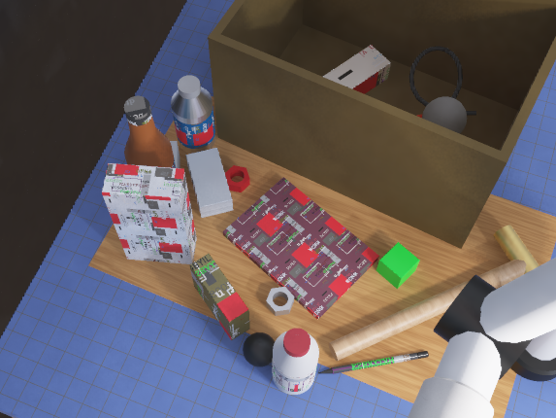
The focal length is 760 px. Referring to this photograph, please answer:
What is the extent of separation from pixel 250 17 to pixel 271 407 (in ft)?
1.64

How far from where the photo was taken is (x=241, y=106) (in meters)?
1.02

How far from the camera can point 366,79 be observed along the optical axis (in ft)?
3.70

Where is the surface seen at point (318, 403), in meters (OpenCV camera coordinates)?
(0.050, 0.240, 0.942)

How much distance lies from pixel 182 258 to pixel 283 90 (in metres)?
0.26

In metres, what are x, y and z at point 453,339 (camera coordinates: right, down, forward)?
(0.151, 0.113, 0.667)

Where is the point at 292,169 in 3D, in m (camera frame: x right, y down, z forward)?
(0.021, -0.056, 1.094)

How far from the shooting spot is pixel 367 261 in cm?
102.2

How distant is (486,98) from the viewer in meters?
1.16

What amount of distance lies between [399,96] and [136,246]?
18.07 inches

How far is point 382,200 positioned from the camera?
3.419 feet

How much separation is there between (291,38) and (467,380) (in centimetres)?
71.6

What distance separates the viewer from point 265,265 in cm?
101.7

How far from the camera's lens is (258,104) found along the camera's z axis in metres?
1.00

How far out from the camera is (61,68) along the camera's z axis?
1280 millimetres

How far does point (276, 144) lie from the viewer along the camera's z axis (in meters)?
1.06
